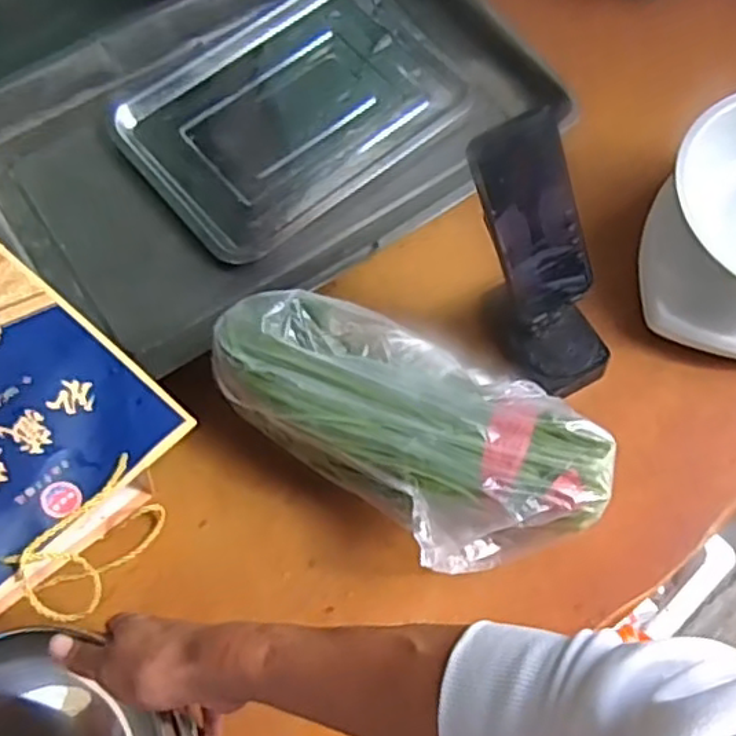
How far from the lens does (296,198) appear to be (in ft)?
2.783

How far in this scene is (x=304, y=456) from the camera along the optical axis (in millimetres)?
678

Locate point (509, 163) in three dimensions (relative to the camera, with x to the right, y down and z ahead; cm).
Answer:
(11.2, -16.0, 61.0)

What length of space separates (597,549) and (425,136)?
0.487 meters

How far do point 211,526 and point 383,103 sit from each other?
511 mm

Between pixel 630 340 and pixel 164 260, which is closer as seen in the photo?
pixel 630 340

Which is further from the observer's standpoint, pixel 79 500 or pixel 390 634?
pixel 79 500

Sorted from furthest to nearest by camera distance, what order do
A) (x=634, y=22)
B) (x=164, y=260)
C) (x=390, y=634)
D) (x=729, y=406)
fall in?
1. (x=634, y=22)
2. (x=164, y=260)
3. (x=729, y=406)
4. (x=390, y=634)

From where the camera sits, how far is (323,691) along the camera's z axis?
42.0cm

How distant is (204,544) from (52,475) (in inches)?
5.47

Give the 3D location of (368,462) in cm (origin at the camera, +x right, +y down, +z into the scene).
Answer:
(0.1, 7.9, 64.2)

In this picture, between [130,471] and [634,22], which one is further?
[634,22]

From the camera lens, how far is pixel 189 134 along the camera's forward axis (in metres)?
0.893

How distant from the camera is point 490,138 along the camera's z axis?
23.70 inches

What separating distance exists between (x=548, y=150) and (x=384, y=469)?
0.940 ft

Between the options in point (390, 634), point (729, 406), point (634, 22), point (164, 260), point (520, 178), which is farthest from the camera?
point (634, 22)

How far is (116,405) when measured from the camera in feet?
2.276

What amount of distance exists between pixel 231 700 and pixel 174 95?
27.12 inches

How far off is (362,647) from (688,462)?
404mm

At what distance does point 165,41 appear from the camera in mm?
944

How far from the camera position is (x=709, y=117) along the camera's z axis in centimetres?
72.0

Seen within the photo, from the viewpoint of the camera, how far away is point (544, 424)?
0.617 meters

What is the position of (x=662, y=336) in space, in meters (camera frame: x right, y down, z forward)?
(0.285, -0.030, 0.733)
